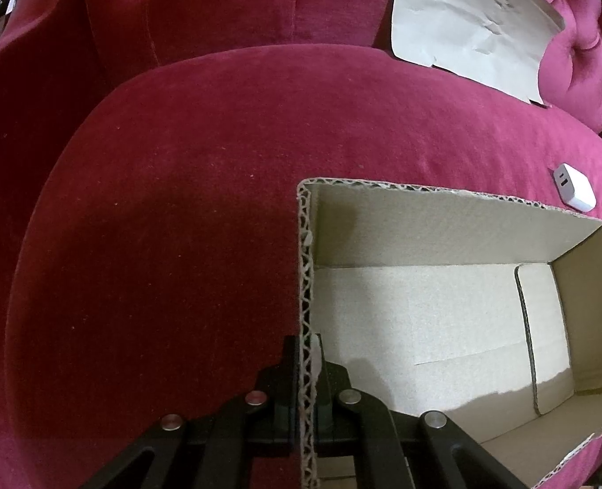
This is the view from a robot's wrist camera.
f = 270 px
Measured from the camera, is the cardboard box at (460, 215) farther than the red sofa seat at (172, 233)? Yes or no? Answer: No
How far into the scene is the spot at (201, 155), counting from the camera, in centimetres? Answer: It's 18.3 centimetres away.
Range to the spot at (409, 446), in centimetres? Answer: Looks like 5.8 centimetres.
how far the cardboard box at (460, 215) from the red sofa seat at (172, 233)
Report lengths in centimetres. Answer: Just about 15.5 centimetres.
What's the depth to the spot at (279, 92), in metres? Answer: Around 0.221 metres.
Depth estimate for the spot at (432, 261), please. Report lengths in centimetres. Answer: About 14.1 centimetres from the camera.
